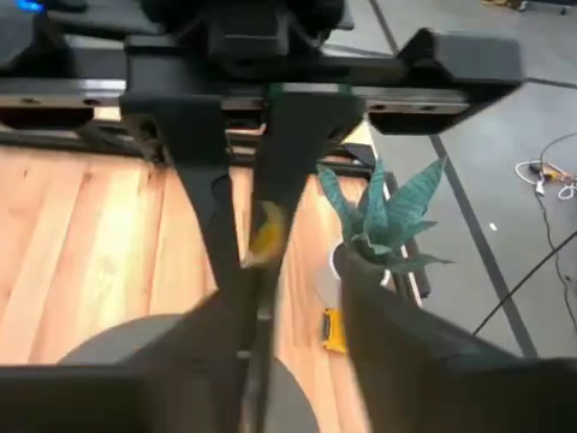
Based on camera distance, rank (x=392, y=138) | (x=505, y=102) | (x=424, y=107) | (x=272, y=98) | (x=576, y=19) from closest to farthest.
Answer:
(x=272, y=98) < (x=424, y=107) < (x=392, y=138) < (x=505, y=102) < (x=576, y=19)

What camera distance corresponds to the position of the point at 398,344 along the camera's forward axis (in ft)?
0.242

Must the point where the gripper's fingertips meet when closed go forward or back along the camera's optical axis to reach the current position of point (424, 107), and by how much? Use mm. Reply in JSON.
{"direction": "forward", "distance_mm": 42}

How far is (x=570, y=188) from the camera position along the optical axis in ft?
7.721

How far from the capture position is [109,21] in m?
0.811

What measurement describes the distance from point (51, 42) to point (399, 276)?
2.012 feet

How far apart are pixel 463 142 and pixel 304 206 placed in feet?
6.689

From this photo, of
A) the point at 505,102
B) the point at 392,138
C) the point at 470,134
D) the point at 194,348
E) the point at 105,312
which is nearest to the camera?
the point at 194,348

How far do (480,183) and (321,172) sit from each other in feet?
6.579

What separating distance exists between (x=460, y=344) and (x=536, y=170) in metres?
2.767

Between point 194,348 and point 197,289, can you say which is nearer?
point 194,348

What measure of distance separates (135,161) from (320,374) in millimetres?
472

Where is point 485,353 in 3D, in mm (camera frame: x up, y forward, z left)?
(-22, 64, -31)

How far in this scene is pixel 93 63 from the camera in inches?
5.00

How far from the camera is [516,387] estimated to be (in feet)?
0.151

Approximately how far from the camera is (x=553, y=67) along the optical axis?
3.291 m

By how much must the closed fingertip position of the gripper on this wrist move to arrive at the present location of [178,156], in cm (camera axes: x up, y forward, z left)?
(3.8, 1.2, 3.9)

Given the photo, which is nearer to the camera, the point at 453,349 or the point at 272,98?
the point at 453,349

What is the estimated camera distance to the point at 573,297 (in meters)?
1.858

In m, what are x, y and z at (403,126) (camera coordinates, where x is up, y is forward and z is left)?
(0.039, 0.175, -0.050)

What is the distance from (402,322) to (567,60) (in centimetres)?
432.6

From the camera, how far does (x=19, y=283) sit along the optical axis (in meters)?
0.511

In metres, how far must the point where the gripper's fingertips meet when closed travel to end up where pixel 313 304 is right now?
0.505

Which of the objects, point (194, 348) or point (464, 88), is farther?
point (464, 88)

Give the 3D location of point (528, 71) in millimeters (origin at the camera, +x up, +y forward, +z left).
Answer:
(1149, 3183, -1897)

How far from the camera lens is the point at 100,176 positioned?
647 millimetres

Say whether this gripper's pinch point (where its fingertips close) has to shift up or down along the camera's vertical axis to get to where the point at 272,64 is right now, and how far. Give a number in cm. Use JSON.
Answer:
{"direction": "up", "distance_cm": 6.8}
